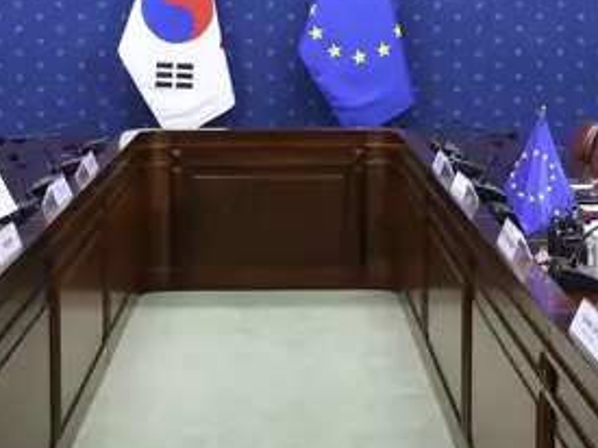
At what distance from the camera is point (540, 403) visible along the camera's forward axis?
2.87 m

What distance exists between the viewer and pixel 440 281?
16.4ft

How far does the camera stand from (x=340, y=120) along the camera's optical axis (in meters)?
7.99

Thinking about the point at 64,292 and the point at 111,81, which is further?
the point at 111,81

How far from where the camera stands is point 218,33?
7.86 meters

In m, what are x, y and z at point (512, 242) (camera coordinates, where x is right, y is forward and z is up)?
(0.51, 3.60, -0.04)

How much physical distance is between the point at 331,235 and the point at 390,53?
4.38 ft

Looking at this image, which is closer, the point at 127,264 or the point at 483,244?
the point at 483,244

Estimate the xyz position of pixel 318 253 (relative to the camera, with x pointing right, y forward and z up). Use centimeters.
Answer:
(9, 701, -14)

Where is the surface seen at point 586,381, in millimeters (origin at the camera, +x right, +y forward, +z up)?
(468, 2467, -257)

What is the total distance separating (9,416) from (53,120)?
4.82m

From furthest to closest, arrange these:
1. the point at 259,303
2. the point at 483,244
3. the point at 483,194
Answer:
the point at 259,303, the point at 483,194, the point at 483,244

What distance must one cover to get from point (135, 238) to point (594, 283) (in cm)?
370

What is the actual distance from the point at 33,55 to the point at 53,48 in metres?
0.11

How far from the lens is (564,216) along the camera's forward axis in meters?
3.68

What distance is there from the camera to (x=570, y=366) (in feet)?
8.53

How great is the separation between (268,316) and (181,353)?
0.74 meters

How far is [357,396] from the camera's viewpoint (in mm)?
5149

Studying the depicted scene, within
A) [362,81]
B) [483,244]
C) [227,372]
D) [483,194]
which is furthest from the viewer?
[362,81]

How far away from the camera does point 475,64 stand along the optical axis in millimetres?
8053

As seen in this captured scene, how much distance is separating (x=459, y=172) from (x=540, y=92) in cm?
319

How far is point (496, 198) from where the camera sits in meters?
4.40
